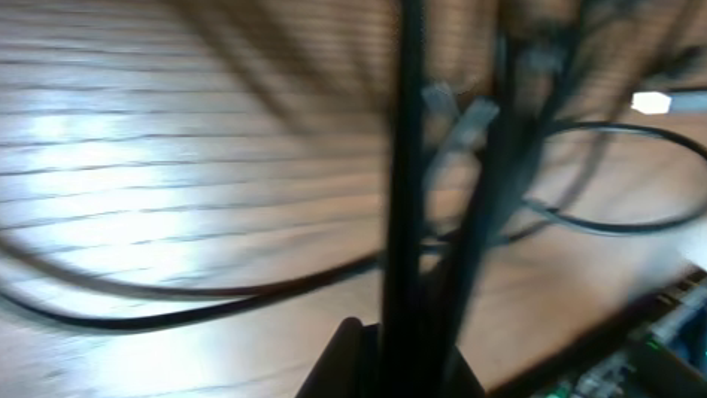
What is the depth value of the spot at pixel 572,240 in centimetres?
30.6 centimetres

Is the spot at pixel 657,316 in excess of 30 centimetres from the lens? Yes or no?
yes

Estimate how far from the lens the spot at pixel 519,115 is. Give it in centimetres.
20.1 centimetres

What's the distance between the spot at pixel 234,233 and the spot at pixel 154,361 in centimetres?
5.3 centimetres

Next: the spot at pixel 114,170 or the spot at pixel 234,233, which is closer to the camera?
the spot at pixel 114,170

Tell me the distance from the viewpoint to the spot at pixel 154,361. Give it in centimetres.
16.6 centimetres

